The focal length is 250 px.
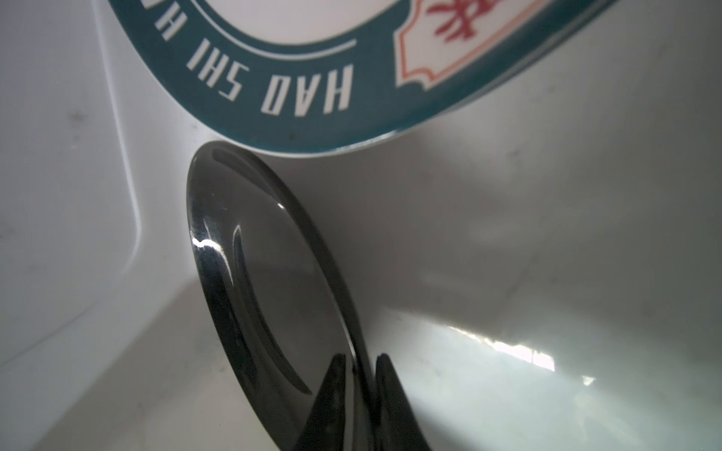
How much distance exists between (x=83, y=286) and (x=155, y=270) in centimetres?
3.0

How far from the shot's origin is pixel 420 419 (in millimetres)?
116

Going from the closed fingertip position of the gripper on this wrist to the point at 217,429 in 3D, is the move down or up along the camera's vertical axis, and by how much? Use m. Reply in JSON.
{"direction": "down", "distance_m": 0.086}

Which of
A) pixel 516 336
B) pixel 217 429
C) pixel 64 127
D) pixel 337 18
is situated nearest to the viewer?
pixel 337 18

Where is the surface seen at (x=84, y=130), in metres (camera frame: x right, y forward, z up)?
(-0.122, 0.112, 0.038)

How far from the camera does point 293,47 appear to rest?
2.73 inches

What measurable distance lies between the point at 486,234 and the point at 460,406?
71mm

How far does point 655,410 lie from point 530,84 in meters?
0.091

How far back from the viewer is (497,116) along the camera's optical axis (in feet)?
0.222

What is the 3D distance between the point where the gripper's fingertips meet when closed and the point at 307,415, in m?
0.067

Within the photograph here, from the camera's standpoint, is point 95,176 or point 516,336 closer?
point 516,336

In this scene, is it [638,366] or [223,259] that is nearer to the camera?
[638,366]

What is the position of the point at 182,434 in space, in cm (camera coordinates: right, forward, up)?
(-12.0, 17.0, -13.4)

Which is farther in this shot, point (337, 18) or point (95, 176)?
point (95, 176)

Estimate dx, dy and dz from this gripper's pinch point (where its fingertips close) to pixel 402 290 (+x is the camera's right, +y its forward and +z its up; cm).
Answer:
(1.8, 0.7, 2.5)

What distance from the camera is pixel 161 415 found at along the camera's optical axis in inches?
6.72

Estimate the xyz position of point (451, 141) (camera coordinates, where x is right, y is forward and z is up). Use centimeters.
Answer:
(2.7, 7.5, 2.2)

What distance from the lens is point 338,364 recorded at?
8.5 centimetres

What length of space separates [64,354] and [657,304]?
242 mm

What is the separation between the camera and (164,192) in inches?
5.57

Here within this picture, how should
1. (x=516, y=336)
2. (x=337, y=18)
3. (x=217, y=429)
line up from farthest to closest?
(x=217, y=429) > (x=516, y=336) > (x=337, y=18)

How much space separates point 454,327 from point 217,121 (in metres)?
0.105

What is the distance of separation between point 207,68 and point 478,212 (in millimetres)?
97

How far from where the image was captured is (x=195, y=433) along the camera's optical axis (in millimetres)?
172

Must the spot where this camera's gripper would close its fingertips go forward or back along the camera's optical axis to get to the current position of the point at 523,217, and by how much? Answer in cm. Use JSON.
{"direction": "back", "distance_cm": 2.2}

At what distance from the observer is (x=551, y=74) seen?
60 millimetres

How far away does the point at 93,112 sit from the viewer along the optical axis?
112mm
